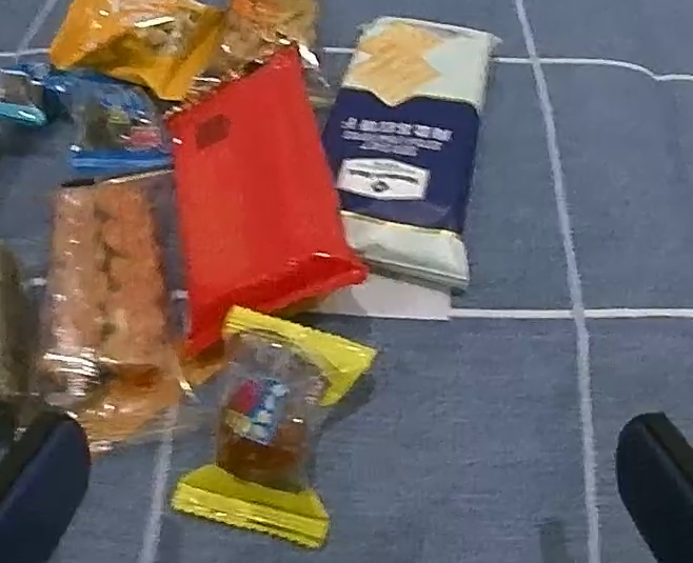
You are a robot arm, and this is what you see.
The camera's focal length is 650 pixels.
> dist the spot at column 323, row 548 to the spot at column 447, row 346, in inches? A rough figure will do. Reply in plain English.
The real-world distance between the spot at column 323, row 548 and the spot at column 447, row 346 is approximately 3 in.
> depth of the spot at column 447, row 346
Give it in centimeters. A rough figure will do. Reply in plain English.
The distance from the camera to the spot at column 447, row 346 is 20 cm.
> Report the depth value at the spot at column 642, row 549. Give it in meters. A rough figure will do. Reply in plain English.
The spot at column 642, row 549 appears at a camera distance of 0.16 m.
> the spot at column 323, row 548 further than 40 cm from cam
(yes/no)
No.
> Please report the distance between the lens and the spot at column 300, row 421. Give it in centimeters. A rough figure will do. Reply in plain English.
In camera coordinates, the spot at column 300, row 421 has a depth of 17 cm.
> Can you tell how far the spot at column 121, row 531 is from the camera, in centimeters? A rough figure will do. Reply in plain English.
In camera coordinates, the spot at column 121, row 531 has a depth of 17 cm.
